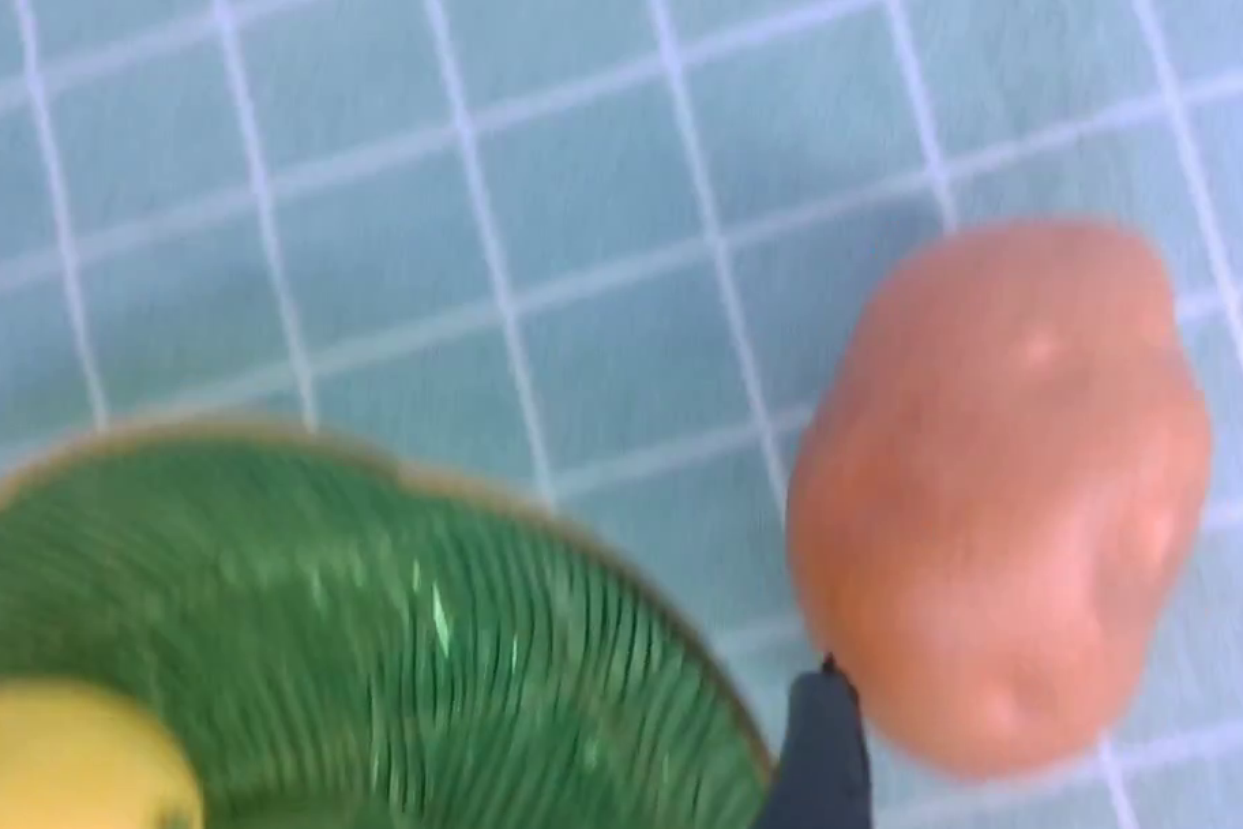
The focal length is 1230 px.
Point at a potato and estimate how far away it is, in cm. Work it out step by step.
Pixel: (1001, 499)
Edge pixels: (898, 748), (1102, 221)
Apparent size = sqrt((1102 - 898)^2 + (748 - 221)^2) = 565 px
True size ≈ 9.5 cm
Depth = focal length * true size / apparent size = 1230 * 9.5 / 565 = 20.7 cm
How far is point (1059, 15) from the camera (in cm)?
25.5
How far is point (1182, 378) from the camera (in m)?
0.200
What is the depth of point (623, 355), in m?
0.264
